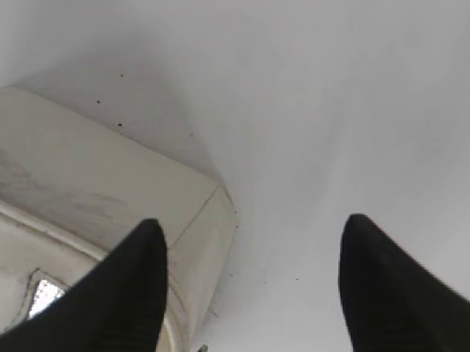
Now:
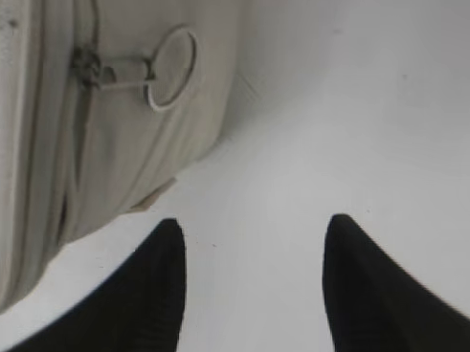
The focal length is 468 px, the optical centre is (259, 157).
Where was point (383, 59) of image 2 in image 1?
[330, 291]
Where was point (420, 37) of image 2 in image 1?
hidden
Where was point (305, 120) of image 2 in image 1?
[268, 331]
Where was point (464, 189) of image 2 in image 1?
out of view
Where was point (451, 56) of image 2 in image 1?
hidden
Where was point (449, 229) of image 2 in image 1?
out of view
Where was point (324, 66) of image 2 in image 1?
[286, 292]
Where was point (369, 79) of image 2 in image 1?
[320, 305]
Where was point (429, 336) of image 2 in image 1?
on the gripper
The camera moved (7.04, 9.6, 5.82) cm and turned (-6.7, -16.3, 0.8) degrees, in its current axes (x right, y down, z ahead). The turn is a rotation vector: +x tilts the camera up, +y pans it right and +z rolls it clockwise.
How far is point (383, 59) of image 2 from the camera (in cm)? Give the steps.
Same point in image 1: (330, 291)
Lens distortion: small
Corrected for the turn = (330, 291) rotated by (6.7, 16.3, -0.8) degrees = (474, 240)
Disparity in y = 240 - 59 = 181 px
Pixels from centre = 240 - 157 = 83 px
Depth = (focal length * move down - pixels from centre * move ahead) / disparity = (468 * 9.6 - 83 * 5.82) / 181 = (4492.8 - 483.06) / 181 = 4009.74 / 181 = 22.2 cm
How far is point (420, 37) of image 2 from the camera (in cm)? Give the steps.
Same point in image 1: hidden, so can't triangulate
Depth by eye ~ 21.4 cm
